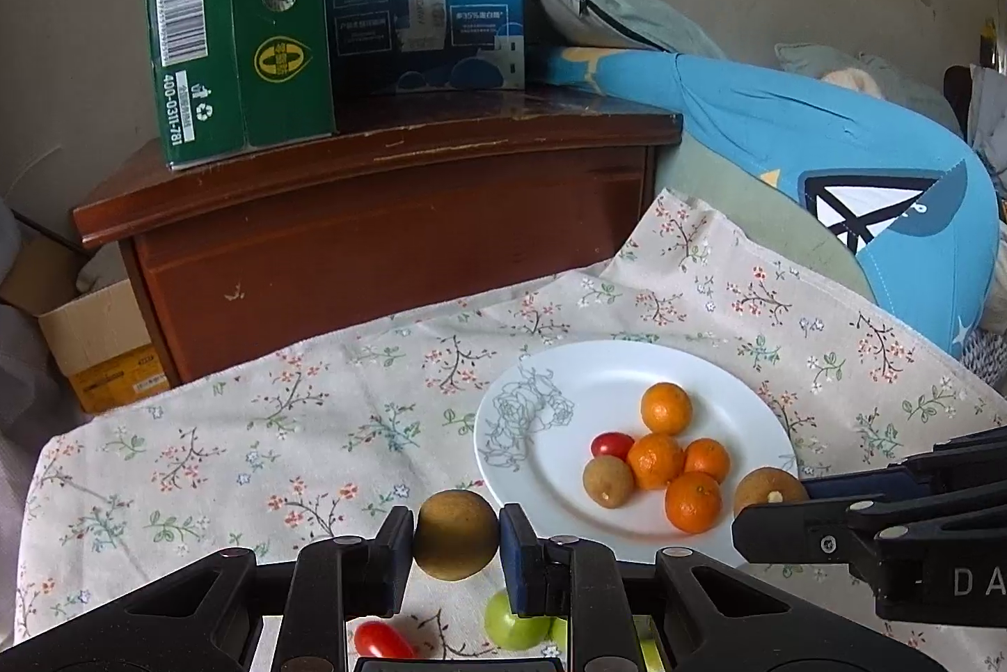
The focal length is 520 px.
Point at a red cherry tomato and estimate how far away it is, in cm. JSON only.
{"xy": [376, 638], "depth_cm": 20.8}
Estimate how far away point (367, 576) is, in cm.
10.6
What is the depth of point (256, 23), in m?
0.24
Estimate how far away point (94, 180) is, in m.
0.56
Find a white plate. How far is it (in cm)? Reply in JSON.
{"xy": [542, 412], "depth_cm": 33.6}
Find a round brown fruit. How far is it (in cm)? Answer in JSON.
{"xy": [607, 478], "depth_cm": 26.3}
